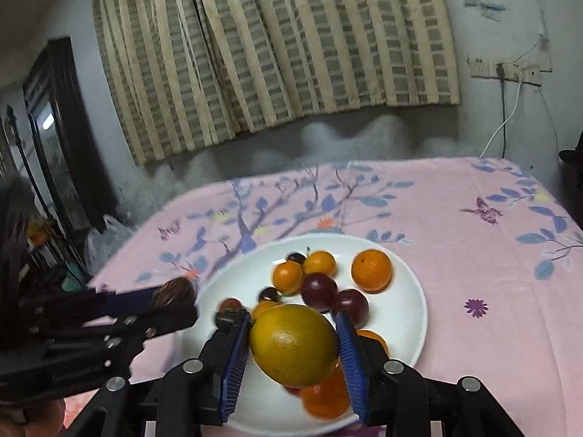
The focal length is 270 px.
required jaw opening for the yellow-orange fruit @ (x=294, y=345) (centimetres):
4
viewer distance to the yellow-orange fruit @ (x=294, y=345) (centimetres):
10
